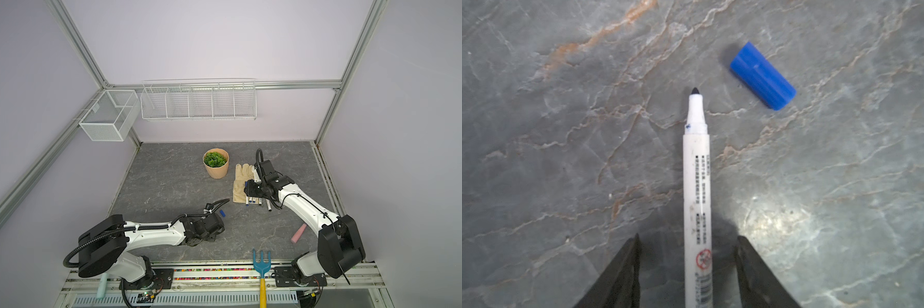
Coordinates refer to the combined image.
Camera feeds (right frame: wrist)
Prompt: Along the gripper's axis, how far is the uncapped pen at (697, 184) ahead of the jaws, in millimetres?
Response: 8 mm

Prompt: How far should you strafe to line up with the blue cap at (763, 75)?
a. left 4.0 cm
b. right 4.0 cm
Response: b. right 4.0 cm

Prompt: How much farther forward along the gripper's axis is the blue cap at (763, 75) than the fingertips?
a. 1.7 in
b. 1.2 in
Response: b. 1.2 in

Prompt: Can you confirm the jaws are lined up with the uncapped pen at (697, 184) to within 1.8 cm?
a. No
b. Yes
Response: a. No

